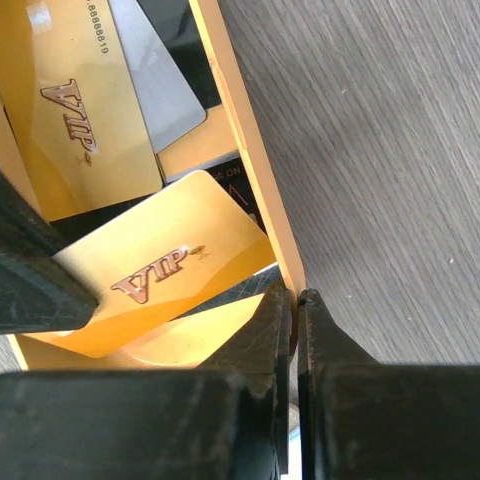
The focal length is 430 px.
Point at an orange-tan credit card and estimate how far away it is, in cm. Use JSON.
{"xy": [49, 39], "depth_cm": 17.2}
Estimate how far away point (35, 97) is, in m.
0.17
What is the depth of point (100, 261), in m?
0.13
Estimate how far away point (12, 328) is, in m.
0.12
